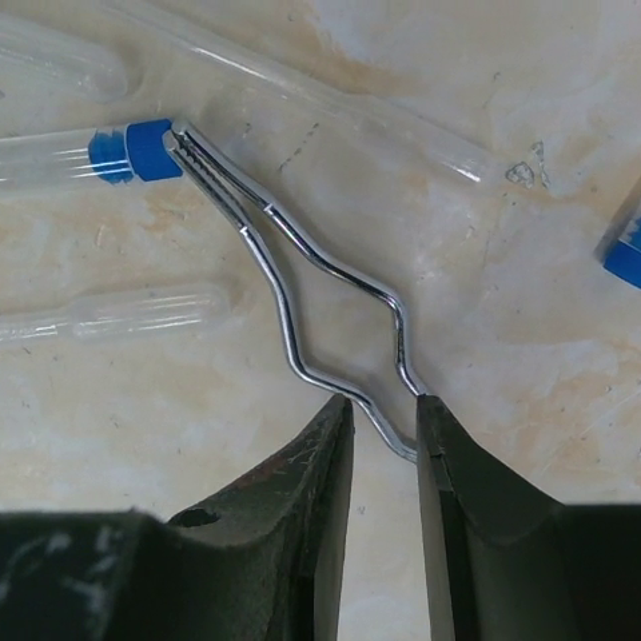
Q1. On a centred gripper, which side is a bumper pad against the blue lid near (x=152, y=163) least needed, left or right? Format: JSON
A1. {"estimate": "right"}

Q2. If a divider is placed between the blue lid and the blue cap near (x=632, y=263), on which side of it in the image does the blue lid end up, right or left? Format: JSON
A2. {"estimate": "left"}

Q3. In a left-to-right mirrored copy of this picture, which half holds the blue cap near (x=632, y=263): right or left? Format: JSON
A3. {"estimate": "left"}

Q4. With a gradient filter shading the lower part of the frame, which of the blue lid or the blue cap near (x=632, y=263) receives heavier shading? Format: JSON
A4. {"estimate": "the blue cap"}

